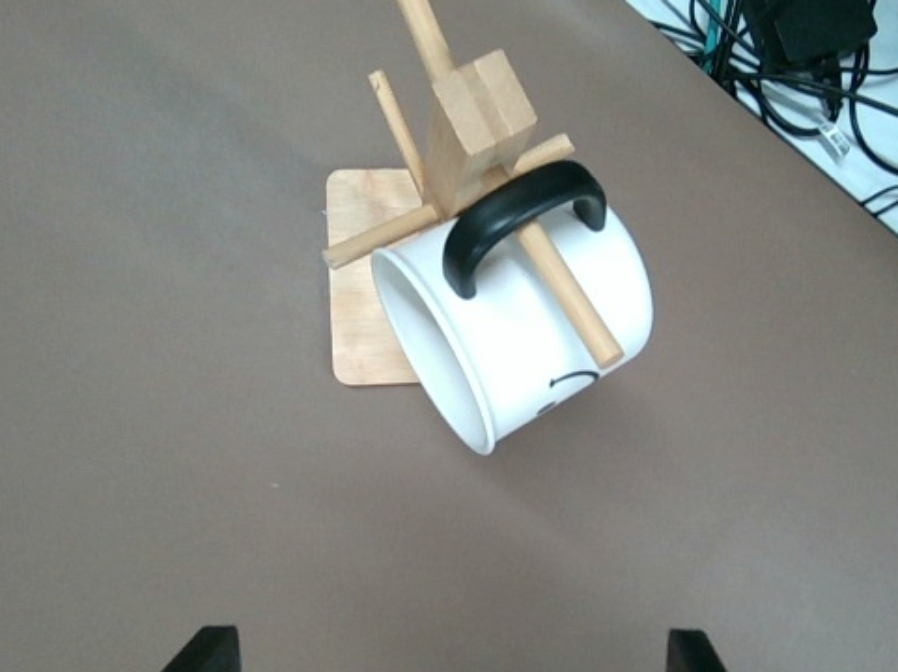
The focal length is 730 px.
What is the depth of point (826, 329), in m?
0.592
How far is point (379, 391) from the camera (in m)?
0.549
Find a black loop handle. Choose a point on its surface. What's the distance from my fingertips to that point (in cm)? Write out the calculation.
Where the fingertips would meet: pixel (453, 667), depth ≈ 16.4 cm
Black loop handle: pixel (561, 182), depth ≈ 23.9 cm
Ahead = object depth - fingertip depth = 23.9 - 16.4 = 7.5 cm
Right of the fingertips ≈ 3.1 cm
Down from the fingertips ≈ -13.3 cm
Total distance = √(ahead² + right² + down²) = √(7.5² + 3.1² + (-13.3)²) = 15.6 cm
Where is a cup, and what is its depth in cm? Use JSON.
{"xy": [495, 350], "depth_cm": 26.3}
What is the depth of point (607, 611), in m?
0.570
